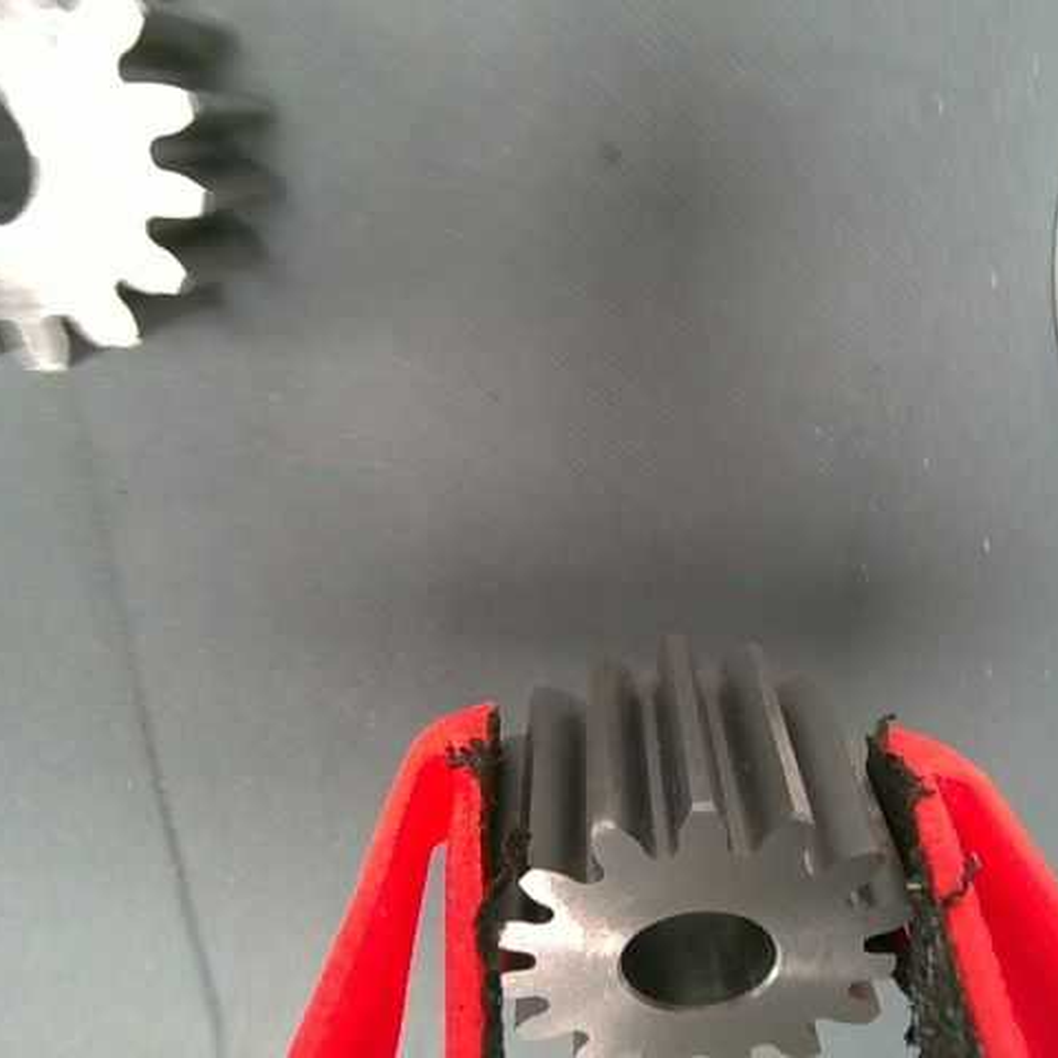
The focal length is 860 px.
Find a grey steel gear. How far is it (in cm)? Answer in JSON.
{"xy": [710, 880], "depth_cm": 7.7}
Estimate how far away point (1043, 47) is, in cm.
12.1
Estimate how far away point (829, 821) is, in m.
0.079
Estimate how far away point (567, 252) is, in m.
0.130
